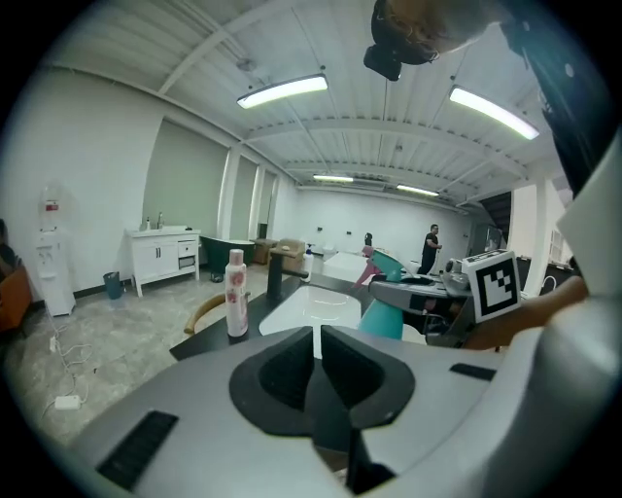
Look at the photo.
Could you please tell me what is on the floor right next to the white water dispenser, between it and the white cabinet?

A dark bin

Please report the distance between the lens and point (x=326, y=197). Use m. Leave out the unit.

4.67

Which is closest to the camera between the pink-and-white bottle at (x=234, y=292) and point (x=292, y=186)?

pink-and-white bottle at (x=234, y=292)

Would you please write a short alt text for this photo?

Fisheye view from a gripper in a bright, white-walled room with tables, a water dispenser and people.

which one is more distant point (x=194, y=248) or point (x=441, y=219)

point (x=441, y=219)

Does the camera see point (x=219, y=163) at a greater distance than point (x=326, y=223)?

nope

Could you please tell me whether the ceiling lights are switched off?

No, they are on.

